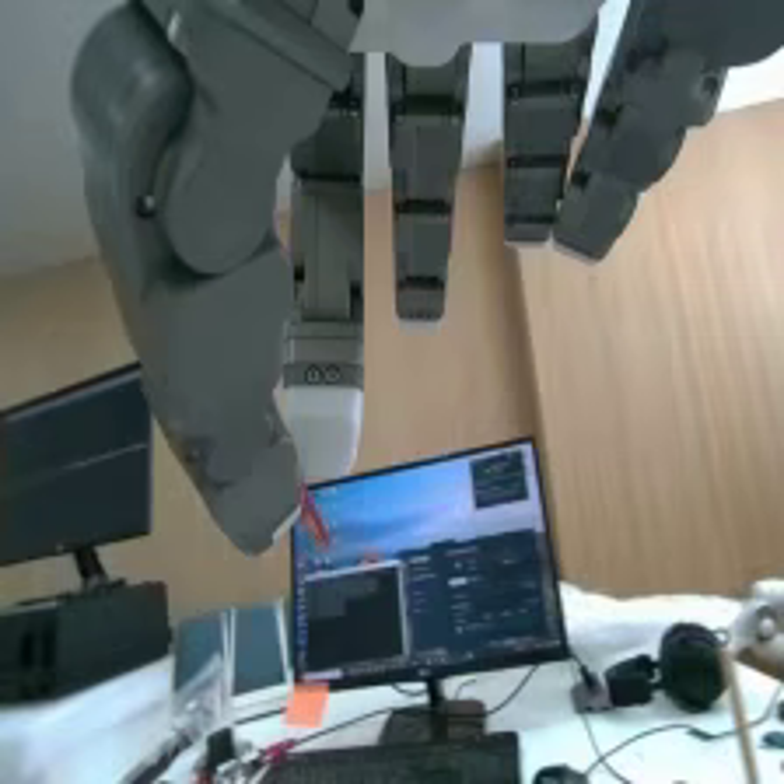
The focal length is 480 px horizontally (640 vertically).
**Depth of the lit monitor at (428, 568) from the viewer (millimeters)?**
971

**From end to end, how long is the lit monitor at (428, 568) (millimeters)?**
532

